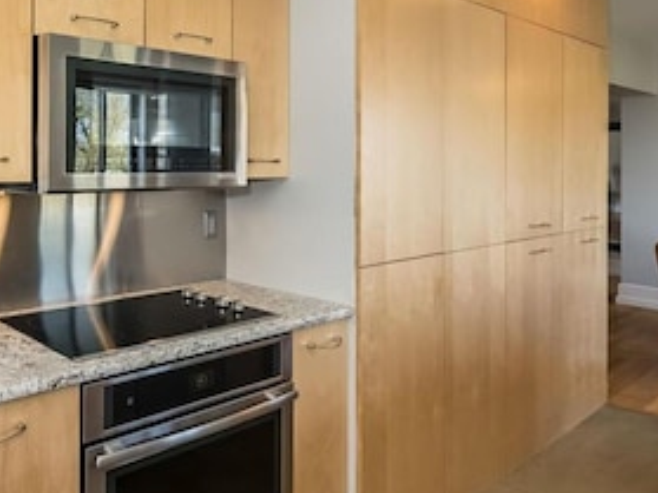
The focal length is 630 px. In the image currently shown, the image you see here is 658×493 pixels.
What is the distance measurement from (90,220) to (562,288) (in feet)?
8.18

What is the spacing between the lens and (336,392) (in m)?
2.33

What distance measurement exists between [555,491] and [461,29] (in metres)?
2.03

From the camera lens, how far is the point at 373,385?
7.93 ft

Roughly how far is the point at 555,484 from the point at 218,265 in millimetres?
1799

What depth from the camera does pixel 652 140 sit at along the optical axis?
727cm

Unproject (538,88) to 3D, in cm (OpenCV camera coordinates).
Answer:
(96, -78, 331)

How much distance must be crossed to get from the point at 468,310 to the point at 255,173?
1.12m

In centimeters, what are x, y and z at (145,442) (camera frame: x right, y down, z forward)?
(-49, 51, 167)

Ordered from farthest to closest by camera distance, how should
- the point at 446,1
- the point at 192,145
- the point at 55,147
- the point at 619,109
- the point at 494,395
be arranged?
the point at 619,109, the point at 494,395, the point at 446,1, the point at 192,145, the point at 55,147

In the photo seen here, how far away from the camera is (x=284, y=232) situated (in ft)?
8.16

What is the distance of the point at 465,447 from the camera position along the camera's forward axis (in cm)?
295

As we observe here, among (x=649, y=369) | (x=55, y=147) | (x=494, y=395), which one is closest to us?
(x=55, y=147)

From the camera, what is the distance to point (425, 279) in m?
2.61

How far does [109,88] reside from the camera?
68.2 inches

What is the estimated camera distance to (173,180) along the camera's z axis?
1.95 meters

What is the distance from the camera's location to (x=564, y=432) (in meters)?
3.83

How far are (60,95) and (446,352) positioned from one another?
1.85m

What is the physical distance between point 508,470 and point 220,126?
2.14 meters

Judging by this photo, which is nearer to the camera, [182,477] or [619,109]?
[182,477]

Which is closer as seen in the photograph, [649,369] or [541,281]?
[541,281]

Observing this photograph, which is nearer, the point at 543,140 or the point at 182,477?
the point at 182,477

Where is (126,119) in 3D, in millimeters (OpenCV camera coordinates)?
(-611, -383, 1793)
